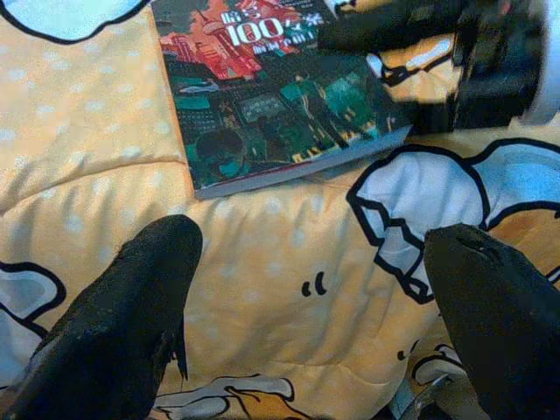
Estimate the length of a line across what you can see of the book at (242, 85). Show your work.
Actual size ~ 14.5 cm
Edges: (174, 101), (364, 57)
Size in pixels = sqrt((364 - 174)**2 + (101 - 57)**2) = 195 px
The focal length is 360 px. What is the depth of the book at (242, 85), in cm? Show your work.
Depth = focal length * actual size / size in pixels = 360 * 14.5 / 195 = 26.8 cm
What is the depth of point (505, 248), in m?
0.078
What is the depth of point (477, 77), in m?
0.174
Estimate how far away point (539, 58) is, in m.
0.159
